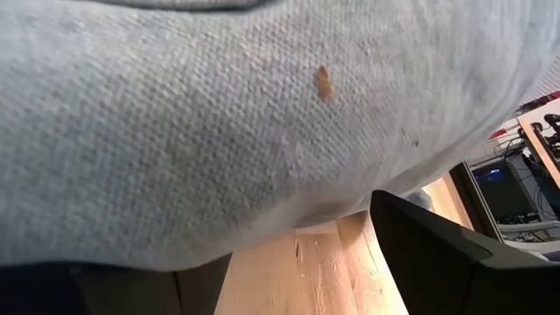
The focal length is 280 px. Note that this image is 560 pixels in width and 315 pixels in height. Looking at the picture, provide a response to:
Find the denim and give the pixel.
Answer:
(263, 115)

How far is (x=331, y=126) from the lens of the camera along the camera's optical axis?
0.062 meters

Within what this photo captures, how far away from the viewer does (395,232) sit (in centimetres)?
8.9

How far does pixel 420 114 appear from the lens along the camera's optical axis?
7.5 cm

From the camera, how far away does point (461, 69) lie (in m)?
0.077

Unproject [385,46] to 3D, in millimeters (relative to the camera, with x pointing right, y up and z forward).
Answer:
(24, 25, 64)

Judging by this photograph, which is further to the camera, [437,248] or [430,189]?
[430,189]

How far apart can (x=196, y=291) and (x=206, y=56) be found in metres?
0.053

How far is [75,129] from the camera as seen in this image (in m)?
0.043

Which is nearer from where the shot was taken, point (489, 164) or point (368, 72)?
point (368, 72)

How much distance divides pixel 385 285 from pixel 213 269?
0.558 feet

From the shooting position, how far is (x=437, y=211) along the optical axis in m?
0.316

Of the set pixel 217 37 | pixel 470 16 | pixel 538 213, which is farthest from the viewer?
pixel 538 213

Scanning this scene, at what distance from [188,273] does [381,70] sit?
6.3 centimetres

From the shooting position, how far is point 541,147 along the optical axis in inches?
94.28

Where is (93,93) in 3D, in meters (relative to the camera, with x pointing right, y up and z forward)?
(-0.029, 0.010, 0.044)

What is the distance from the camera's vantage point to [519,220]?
8.082 feet

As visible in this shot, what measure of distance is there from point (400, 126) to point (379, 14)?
0.027m
